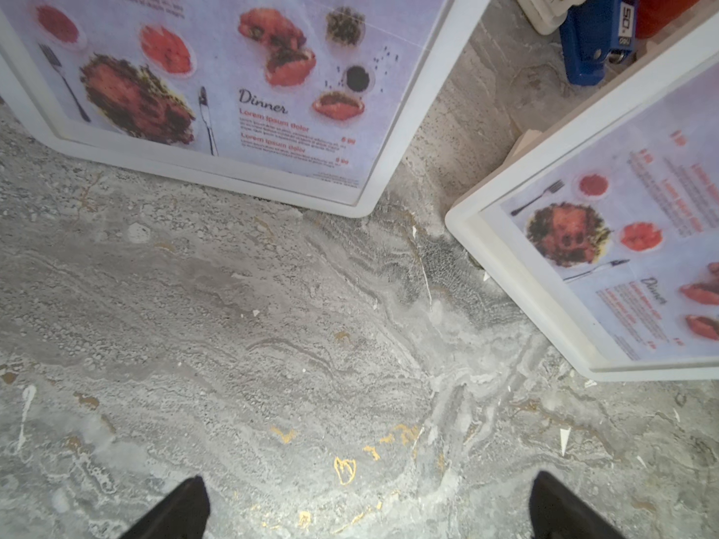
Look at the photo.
(1) State the lateral offset of the DIM SUM INN menu seen at (268, 87) with respect to the gripper tips. (Unit: centimeters)
Solution: 3.8 to the left
(2) So how far away from us is the DIM SUM INN menu seen at (268, 87) in this picture in centimeters? Digits only.
Solution: 12.7
